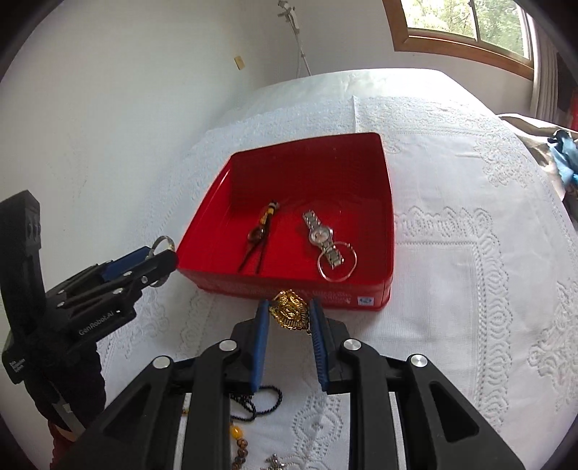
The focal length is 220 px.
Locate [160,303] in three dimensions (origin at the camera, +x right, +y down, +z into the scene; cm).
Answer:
(-20.7, 9.3, 31.0)

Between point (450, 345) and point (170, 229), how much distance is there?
0.497 m

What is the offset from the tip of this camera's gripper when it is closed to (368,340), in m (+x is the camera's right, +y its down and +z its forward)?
(0.077, 0.054, 0.062)

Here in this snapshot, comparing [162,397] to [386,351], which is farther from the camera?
[386,351]

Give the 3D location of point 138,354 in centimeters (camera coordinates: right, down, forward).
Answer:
(-24.0, 17.3, 26.7)

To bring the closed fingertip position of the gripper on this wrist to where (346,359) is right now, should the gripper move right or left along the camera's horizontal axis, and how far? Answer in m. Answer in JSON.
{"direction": "right", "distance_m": 0.020}

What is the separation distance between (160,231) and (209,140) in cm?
38.5

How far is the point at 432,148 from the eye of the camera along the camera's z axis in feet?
0.993

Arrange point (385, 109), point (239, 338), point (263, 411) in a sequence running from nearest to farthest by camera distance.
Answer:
point (239, 338), point (263, 411), point (385, 109)

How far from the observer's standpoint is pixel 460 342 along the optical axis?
151mm

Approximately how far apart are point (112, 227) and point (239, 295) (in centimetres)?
49.4

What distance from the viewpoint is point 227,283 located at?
23.3cm

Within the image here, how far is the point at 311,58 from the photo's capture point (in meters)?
1.143

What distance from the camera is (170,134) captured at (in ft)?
2.079

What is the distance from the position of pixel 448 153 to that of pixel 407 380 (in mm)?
388

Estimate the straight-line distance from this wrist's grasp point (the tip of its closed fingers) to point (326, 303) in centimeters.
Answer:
9.4

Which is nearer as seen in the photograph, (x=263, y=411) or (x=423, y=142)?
(x=263, y=411)

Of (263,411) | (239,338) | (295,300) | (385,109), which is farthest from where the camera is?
(385,109)

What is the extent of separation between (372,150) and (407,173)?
0.067 metres

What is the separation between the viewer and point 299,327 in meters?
0.122

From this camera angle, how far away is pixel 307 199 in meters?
0.326

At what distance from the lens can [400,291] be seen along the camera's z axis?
207mm

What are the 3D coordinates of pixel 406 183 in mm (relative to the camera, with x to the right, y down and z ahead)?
(171, -91, 280)

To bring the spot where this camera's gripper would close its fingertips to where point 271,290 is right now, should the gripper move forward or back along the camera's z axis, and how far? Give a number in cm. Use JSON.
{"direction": "forward", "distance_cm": 8.7}

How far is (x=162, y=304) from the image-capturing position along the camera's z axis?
307 millimetres

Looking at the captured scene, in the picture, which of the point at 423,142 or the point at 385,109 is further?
the point at 385,109

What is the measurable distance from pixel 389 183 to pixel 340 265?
0.106 m
